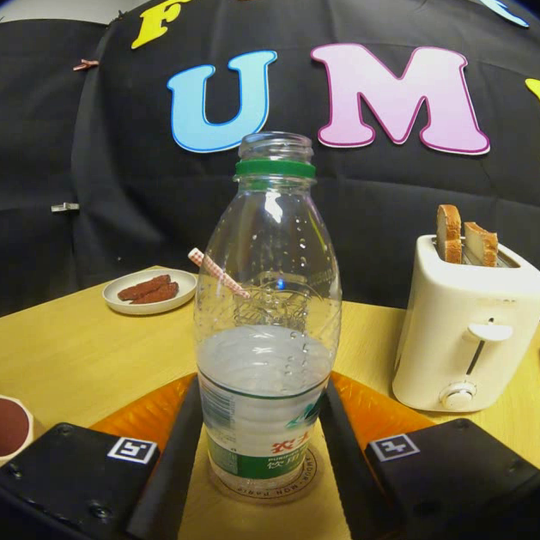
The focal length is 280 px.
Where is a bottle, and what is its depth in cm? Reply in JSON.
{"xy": [265, 319], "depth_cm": 9.3}
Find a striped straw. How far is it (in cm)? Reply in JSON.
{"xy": [215, 270], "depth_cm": 9.8}
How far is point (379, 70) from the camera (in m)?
0.395
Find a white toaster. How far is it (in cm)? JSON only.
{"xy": [475, 304], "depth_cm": 14.8}
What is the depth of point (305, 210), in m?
0.100
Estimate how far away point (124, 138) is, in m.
0.756
